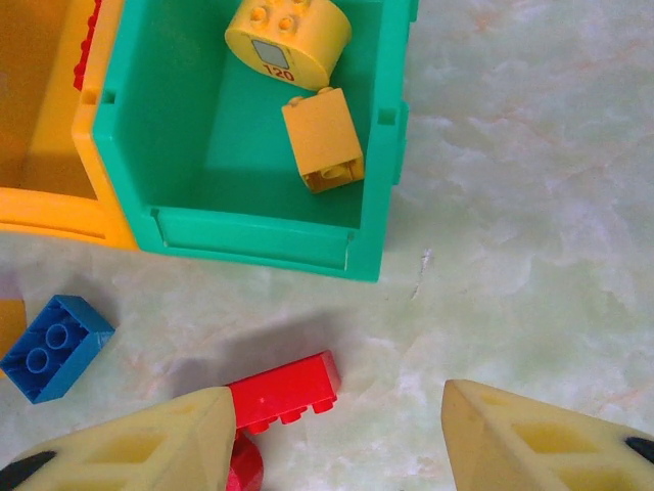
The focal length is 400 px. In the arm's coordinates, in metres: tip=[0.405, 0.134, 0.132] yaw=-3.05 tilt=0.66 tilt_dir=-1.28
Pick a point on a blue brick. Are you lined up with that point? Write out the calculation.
Blue brick: at (68, 332)
Going straight down, the gripper lands at: (371, 363)
Error right in the image ≈ -0.157 m
Error up in the image ≈ 0.017 m
Image right, in the arm's axes = (cos(yaw), sin(yaw)) = (cos(-3.05), sin(-3.05)) = (-0.996, -0.091)
Image up, in the arm's axes = (-sin(yaw), cos(yaw)) = (0.091, -0.996)
Move = error right · image right + error up · image up = -0.157 · (-0.996, -0.091) + 0.017 · (0.091, -0.996) = (0.158, -0.003) m
New position = tip + move = (0.405, 0.134) + (0.158, -0.003) = (0.563, 0.131) m
Length of the move = √(0.158² + (-0.003)²) = 0.158 m
Lined up (within 0.02 m)? 0.158 ≥ 0.02, so no
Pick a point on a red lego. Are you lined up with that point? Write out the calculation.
Red lego: at (280, 393)
Going straight down, the gripper lands at: (371, 363)
Error right in the image ≈ -0.039 m
Error up in the image ≈ -0.010 m
Image right, in the arm's axes = (cos(yaw), sin(yaw)) = (cos(-3.05), sin(-3.05)) = (-0.996, -0.091)
Image up, in the arm's axes = (-sin(yaw), cos(yaw)) = (0.091, -0.996)
Move = error right · image right + error up · image up = -0.039 · (-0.996, -0.091) + (-0.010) · (0.091, -0.996) = (0.038, 0.014) m
New position = tip + move = (0.405, 0.134) + (0.038, 0.014) = (0.443, 0.148) m
Length of the move = √(0.038² + 0.014²) = 0.040 m
Lined up (within 0.02 m)? 0.040 ≥ 0.02, so no
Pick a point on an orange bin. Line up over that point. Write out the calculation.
Orange bin: at (57, 209)
Going straight down, the gripper lands at: (371, 363)
Error right in the image ≈ -0.150 m
Error up in the image ≈ 0.078 m
Image right, in the arm's axes = (cos(yaw), sin(yaw)) = (cos(-3.05), sin(-3.05)) = (-0.996, -0.091)
Image up, in the arm's axes = (-sin(yaw), cos(yaw)) = (0.091, -0.996)
Move = error right · image right + error up · image up = -0.150 · (-0.996, -0.091) + 0.078 · (0.091, -0.996) = (0.156, -0.064) m
New position = tip + move = (0.405, 0.134) + (0.156, -0.064) = (0.561, 0.070) m
Length of the move = √(0.156² + (-0.064)²) = 0.169 m
Lined up already (within 0.02 m)? 0.169 ≥ 0.02, so no
